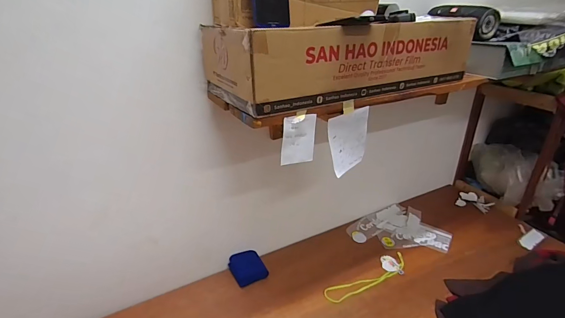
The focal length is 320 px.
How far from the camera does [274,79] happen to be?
58.8 cm

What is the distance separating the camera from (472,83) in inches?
34.30

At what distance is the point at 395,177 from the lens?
1447 millimetres

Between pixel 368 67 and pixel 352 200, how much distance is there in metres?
0.79

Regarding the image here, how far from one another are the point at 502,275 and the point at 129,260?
3.946 feet

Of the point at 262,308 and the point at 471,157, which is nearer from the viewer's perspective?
the point at 262,308

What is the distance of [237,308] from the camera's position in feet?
3.29

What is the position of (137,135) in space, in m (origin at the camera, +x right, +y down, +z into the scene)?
(-0.414, -0.068, 0.904)

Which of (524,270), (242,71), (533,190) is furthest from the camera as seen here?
(533,190)

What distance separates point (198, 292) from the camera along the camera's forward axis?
3.463 feet

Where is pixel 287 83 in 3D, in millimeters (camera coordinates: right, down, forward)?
(10, -144, 603)

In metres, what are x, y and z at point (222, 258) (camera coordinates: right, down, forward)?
(-0.210, 0.353, 1.118)

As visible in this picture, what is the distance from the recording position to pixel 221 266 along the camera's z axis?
1.12 meters

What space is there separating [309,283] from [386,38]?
2.600 feet

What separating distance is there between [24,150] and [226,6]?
595 mm

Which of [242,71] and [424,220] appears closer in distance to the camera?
[242,71]

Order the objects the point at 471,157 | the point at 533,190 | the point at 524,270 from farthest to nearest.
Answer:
the point at 471,157
the point at 533,190
the point at 524,270

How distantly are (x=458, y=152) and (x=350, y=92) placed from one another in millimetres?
1154

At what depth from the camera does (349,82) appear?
67.3cm

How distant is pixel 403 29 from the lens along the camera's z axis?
69.3 centimetres

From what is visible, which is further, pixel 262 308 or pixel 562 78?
pixel 562 78

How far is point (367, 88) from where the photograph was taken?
707mm

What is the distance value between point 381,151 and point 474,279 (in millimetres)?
576
